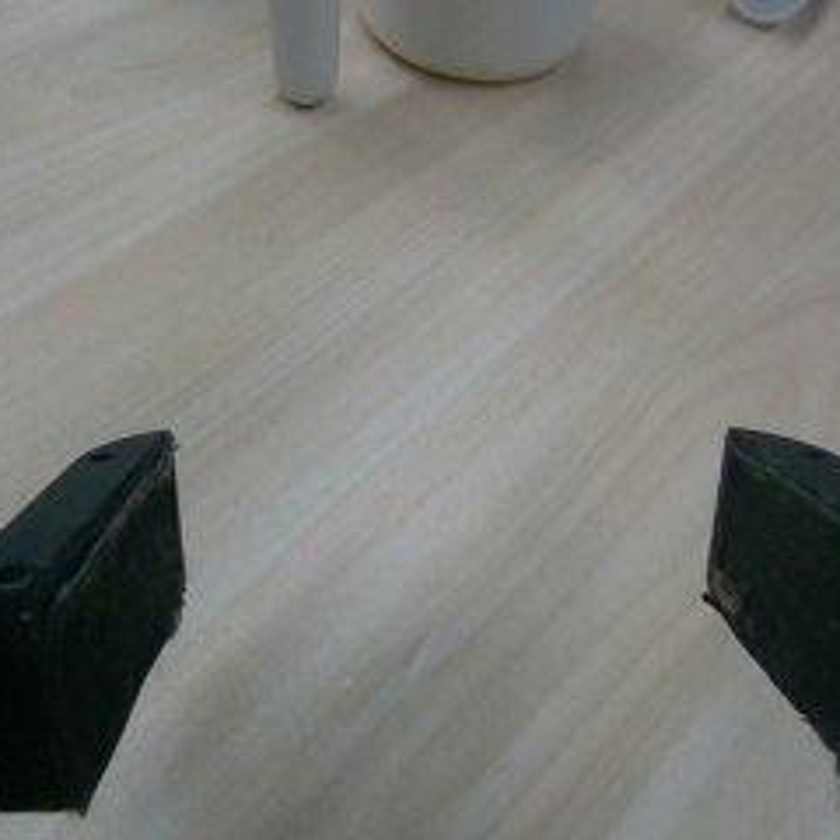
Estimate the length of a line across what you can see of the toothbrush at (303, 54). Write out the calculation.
Physical size ~ 1.6 cm
Edge pixels: (274, 54), (337, 54)
Size in the image = 337 - 274 = 63 px
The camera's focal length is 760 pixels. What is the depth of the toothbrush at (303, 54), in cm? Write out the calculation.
Depth = focal length * physical size / size in the image = 760 * 1.6 / 63 = 19.3 cm
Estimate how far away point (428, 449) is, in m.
0.149
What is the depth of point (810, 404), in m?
0.162
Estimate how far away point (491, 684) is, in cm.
12.4
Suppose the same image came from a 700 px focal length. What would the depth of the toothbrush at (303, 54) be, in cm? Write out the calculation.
Depth = focal length * physical size / size in the image = 700 * 1.6 / 63 = 17.8 cm
